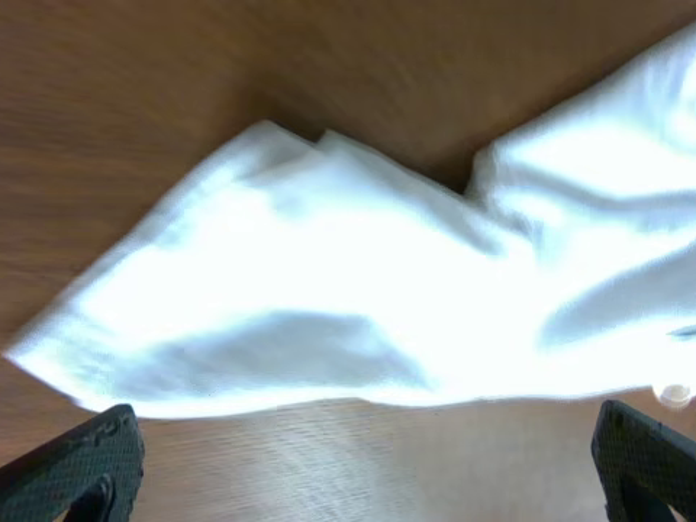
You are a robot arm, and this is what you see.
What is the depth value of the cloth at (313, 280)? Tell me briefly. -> Close to 18.1cm.
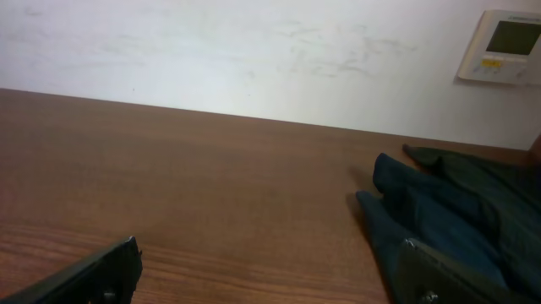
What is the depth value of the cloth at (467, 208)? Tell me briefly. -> Close to 32.2cm.
